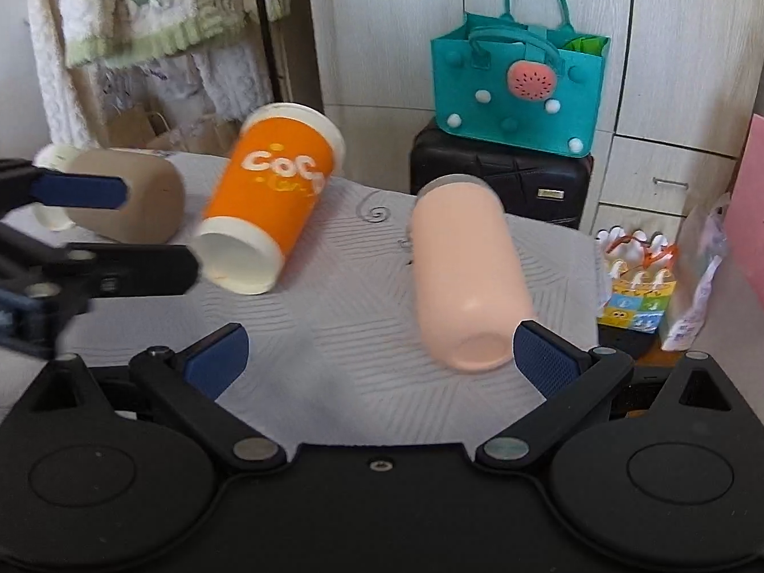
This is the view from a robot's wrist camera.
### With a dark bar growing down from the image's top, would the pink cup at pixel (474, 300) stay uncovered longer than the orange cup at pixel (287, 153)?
yes

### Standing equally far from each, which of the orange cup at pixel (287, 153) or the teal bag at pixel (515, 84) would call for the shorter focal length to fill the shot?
the teal bag

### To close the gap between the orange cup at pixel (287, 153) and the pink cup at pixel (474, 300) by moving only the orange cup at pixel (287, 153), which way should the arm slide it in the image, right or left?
right

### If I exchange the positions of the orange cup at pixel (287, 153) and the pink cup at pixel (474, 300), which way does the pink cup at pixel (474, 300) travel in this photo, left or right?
left

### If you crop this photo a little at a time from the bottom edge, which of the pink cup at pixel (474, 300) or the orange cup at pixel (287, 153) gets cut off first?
the pink cup

